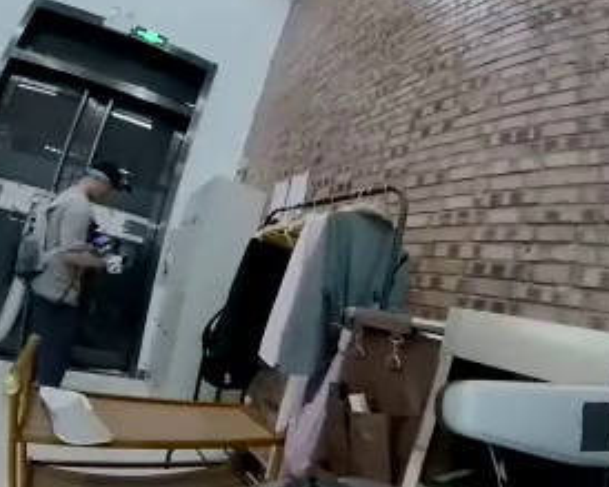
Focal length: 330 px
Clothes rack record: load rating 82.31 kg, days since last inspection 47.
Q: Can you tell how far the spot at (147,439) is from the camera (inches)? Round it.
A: 25
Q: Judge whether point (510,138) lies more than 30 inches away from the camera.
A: Yes
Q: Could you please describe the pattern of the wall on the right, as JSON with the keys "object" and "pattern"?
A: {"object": "wall", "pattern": "brick"}
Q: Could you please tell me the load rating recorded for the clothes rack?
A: The recorded load rating of the clothes rack is 82.31 kg.
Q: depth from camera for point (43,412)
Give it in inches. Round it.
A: 23
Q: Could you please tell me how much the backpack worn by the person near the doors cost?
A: I'm sorry, but the backpack's price can't be told from the photo.
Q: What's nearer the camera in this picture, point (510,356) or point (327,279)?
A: point (510,356)
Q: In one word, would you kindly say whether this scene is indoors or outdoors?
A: Indoors
